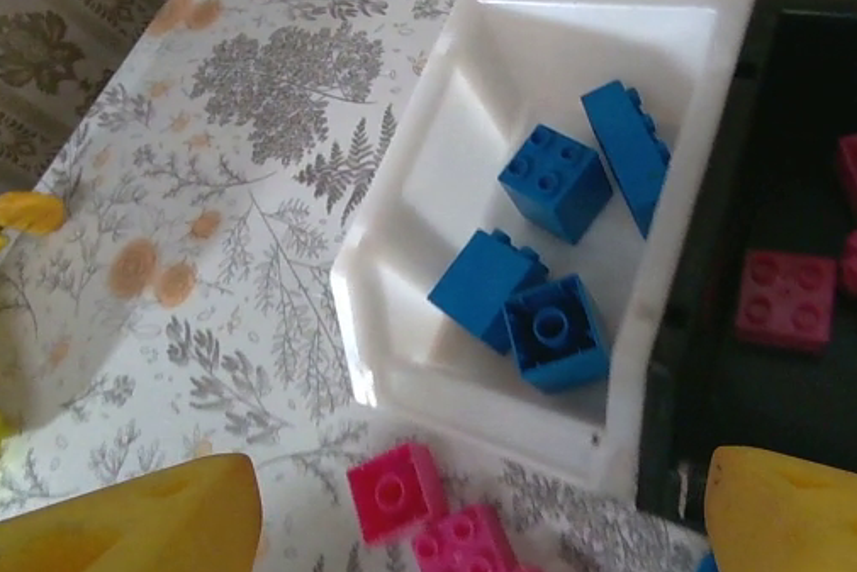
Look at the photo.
Measured against the claw, the black tray at (801, 114) lies right.
The along-axis distance from the fingertips to the black tray at (801, 114) works out to 193 millimeters.
In the plane normal to the approach direction, the tool must move to align with the white tray at (487, 80) by 7 millimeters right and 6 millimeters up.
The along-axis distance from the fingertips to the white tray at (487, 80) works out to 235 millimeters.
